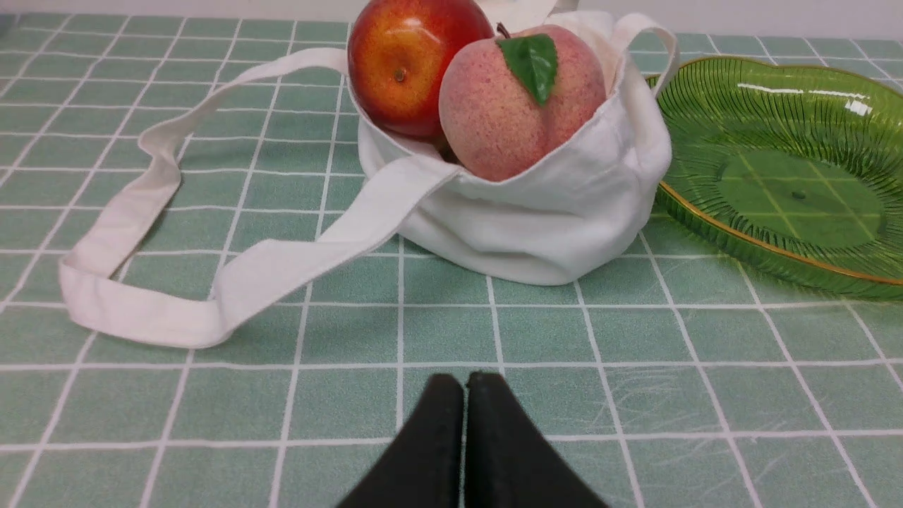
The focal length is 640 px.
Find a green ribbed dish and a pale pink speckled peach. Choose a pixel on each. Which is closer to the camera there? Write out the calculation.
Green ribbed dish: at (782, 185), depth: about 42.7 cm
Pale pink speckled peach: at (503, 129), depth: about 26.6 cm
Depths: 26.6 < 42.7
Closer: pale pink speckled peach
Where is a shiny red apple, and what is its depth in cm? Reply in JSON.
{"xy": [409, 32], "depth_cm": 30.8}
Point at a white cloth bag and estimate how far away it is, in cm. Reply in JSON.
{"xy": [534, 228], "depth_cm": 30.1}
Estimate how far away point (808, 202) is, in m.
0.415
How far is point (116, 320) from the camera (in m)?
0.297
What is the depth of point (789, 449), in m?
0.276
